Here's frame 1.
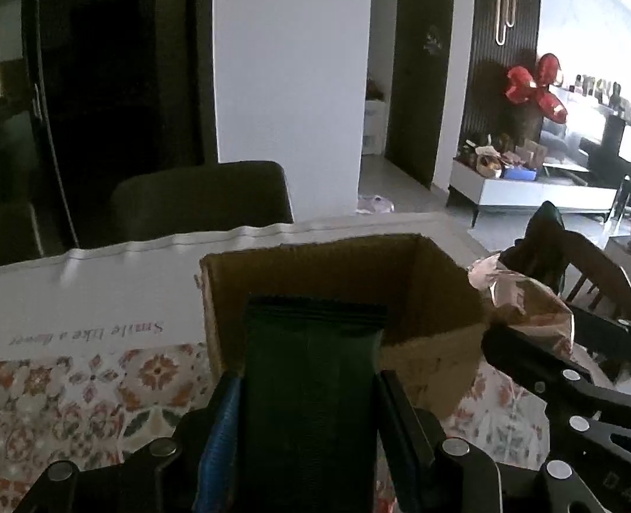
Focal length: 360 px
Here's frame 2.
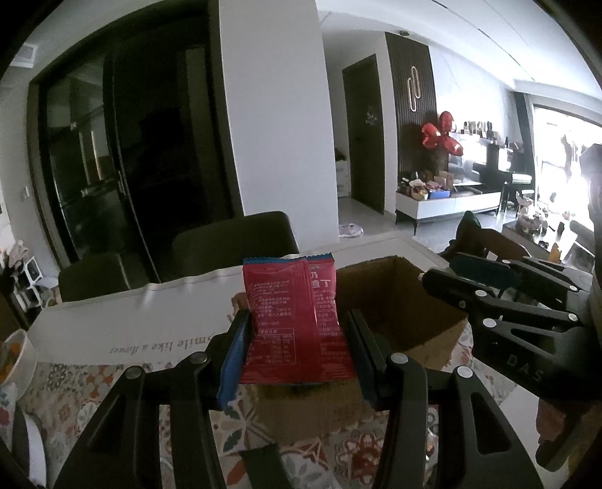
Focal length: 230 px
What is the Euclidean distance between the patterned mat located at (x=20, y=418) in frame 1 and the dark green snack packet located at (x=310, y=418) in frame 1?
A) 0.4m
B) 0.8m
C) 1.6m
A

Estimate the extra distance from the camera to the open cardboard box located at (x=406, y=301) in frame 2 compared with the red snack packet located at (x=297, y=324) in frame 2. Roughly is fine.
0.2m.

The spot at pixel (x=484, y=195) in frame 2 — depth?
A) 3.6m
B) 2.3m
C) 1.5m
B

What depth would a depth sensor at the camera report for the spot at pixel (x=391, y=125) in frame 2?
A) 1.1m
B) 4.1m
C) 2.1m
C

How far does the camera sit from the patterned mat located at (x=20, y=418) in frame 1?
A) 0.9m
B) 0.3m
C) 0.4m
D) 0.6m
B

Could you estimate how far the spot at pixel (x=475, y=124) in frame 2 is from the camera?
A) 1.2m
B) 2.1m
B

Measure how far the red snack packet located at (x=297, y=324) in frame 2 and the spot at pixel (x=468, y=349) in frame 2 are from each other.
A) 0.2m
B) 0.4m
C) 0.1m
B

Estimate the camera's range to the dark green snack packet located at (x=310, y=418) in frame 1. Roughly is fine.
0.1m.

